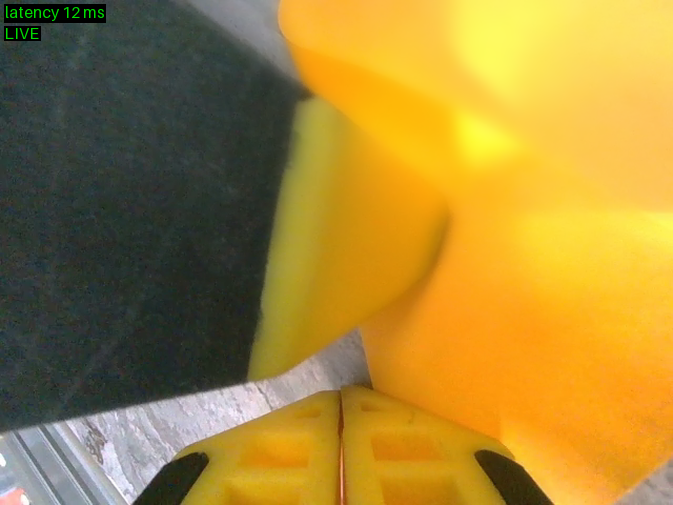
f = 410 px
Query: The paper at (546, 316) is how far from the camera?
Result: 0.067 metres
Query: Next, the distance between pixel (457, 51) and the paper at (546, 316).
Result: 0.048 metres
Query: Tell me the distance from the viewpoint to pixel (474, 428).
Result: 0.075 metres
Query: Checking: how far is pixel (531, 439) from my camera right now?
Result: 0.070 metres
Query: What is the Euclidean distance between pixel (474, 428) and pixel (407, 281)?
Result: 0.031 metres
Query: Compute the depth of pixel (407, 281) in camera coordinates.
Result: 0.070 metres
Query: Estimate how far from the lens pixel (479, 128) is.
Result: 0.071 metres
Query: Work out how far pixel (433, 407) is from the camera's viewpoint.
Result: 0.079 metres
